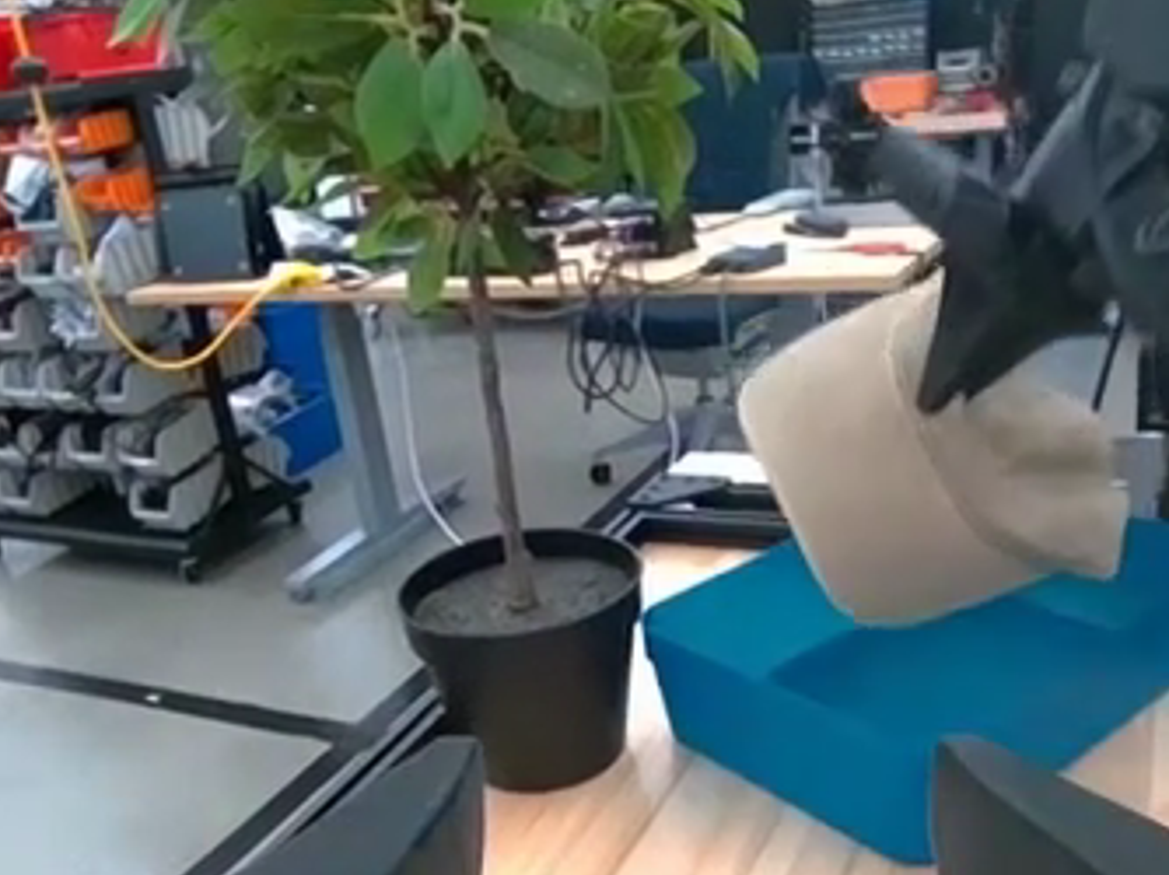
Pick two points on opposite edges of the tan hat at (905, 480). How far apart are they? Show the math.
Physical size ≈ 13.1 cm
Edges: (797, 534), (1072, 397)
Apparent size = √((1072 - 797)² + (534 - 397)²) = 307 px
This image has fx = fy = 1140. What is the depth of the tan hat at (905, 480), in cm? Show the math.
Distance from the camera = focal length · physical size / apparent size = 1140 · 13.1 / 307 = 48.6 cm
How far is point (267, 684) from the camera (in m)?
2.598
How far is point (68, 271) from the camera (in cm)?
293.3
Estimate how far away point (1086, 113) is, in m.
0.425
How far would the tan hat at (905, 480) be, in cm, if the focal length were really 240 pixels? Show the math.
Distance from the camera = focal length · physical size / apparent size = 240 · 13.1 / 307 = 10.2 cm
